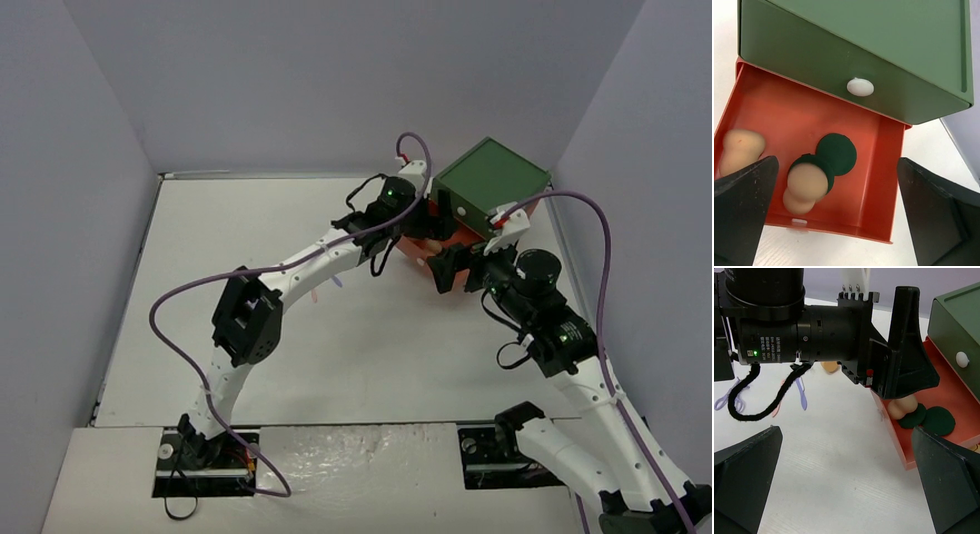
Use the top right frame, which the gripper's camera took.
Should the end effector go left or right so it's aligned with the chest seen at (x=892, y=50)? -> Right
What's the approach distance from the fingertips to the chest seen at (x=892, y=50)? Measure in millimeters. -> 57 millimeters
